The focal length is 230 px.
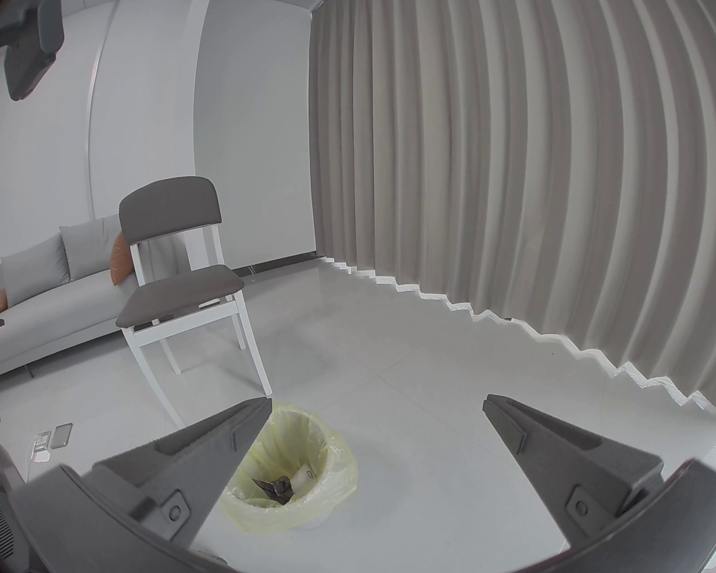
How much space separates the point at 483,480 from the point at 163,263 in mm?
1703

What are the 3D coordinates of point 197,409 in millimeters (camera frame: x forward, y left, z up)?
(684, 604, -450)

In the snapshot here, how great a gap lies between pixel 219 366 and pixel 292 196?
1.801 m

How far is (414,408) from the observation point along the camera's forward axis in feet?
2.262

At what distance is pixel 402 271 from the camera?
1.595 m

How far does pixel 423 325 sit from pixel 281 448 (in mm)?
904

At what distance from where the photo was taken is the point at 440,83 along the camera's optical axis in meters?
0.979

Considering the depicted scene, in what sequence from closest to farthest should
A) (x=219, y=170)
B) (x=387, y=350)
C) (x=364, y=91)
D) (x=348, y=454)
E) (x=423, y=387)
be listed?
(x=348, y=454) → (x=423, y=387) → (x=387, y=350) → (x=364, y=91) → (x=219, y=170)

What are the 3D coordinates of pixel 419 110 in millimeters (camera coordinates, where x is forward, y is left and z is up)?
(1122, -347, 1048)

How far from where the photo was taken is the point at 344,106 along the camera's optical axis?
1.592 metres

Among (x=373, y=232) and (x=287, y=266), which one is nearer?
(x=373, y=232)

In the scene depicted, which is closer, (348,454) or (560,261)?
(348,454)

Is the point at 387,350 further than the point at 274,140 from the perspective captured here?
No

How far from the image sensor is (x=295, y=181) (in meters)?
2.177

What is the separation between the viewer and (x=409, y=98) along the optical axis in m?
1.151

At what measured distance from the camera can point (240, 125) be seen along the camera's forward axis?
5.650 feet

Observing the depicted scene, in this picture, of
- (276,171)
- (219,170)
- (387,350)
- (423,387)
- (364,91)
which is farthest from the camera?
(276,171)

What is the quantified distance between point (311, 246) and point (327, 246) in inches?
8.42

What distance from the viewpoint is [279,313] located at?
1.373 meters

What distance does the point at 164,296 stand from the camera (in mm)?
538

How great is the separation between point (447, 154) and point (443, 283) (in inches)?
30.69

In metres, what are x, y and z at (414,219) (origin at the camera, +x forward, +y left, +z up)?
(1.440, -0.365, 0.441)

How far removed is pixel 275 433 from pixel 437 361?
0.690m
